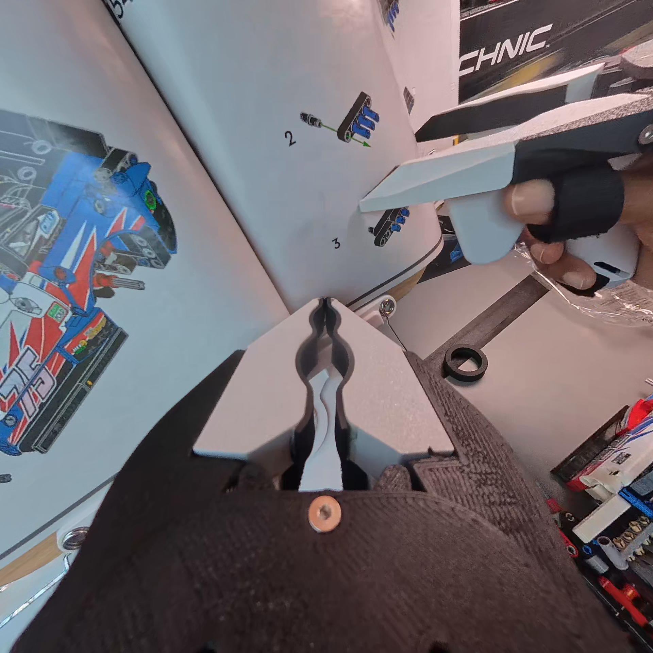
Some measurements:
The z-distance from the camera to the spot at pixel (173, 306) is 11.8cm.
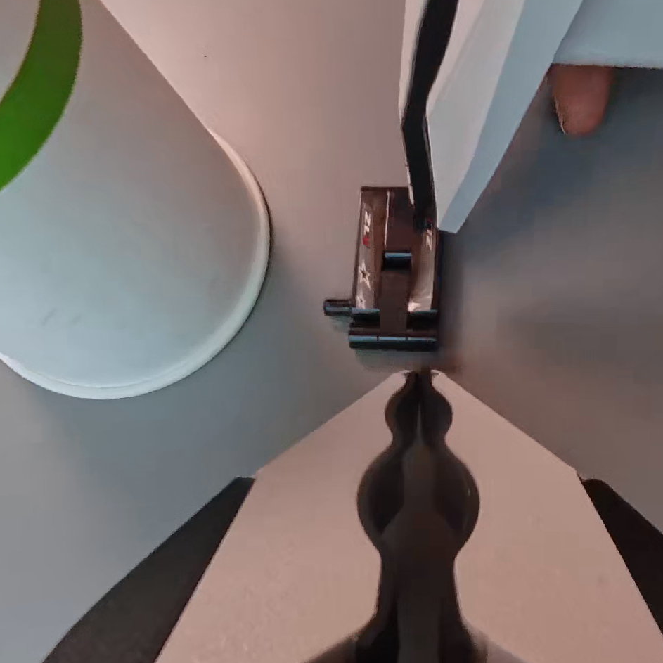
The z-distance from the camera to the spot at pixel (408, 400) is 12.2cm.
